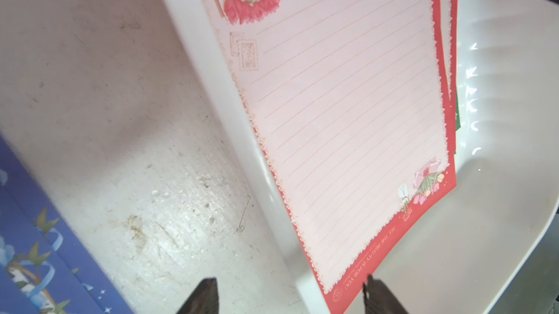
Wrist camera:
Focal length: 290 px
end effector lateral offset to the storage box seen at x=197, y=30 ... 2.2 centimeters left
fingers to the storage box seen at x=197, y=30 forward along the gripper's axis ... 0.9 centimeters
